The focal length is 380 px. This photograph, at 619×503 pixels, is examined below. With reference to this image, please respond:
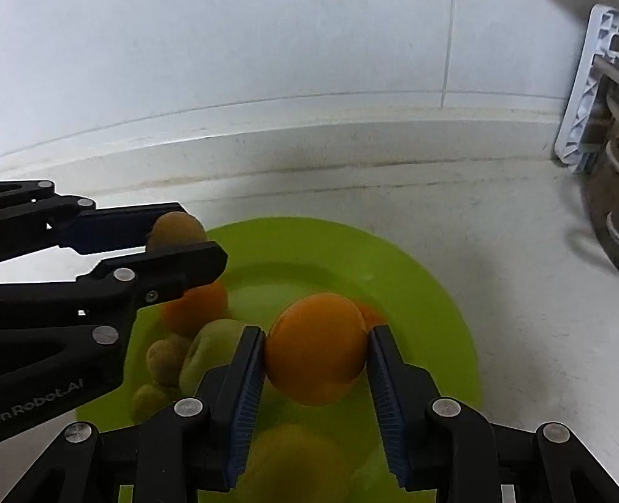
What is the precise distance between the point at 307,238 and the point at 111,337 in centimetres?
16.9

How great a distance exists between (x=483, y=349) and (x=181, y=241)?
0.17m

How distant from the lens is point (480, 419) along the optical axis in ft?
0.23

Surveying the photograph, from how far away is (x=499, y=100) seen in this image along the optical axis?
0.944 ft

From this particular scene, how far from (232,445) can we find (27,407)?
0.164 feet

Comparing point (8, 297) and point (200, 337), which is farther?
point (200, 337)

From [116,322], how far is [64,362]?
25mm

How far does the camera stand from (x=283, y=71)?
271 millimetres

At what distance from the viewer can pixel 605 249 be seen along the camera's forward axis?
23.5 centimetres

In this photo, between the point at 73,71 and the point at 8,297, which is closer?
the point at 8,297

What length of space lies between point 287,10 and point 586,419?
0.33 m

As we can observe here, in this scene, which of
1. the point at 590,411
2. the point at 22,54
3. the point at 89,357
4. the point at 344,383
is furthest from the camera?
the point at 22,54

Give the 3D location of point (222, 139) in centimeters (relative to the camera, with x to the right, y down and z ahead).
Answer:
(-7.2, -9.2, 29.7)

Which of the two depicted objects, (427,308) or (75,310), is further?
(427,308)

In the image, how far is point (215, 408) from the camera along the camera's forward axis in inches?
3.14

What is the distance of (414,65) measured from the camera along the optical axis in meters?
0.27

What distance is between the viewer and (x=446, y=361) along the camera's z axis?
0.599 ft

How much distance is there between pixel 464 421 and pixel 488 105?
30.3cm

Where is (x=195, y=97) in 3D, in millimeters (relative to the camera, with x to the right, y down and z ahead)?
(-94, -125, 281)

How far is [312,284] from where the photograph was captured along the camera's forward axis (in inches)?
9.29

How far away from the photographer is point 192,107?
289mm

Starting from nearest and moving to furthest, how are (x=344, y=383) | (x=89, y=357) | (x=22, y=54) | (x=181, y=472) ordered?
(x=181, y=472) → (x=89, y=357) → (x=344, y=383) → (x=22, y=54)

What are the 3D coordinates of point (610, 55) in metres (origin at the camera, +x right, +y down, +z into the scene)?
(0.241, -0.153, 0.200)
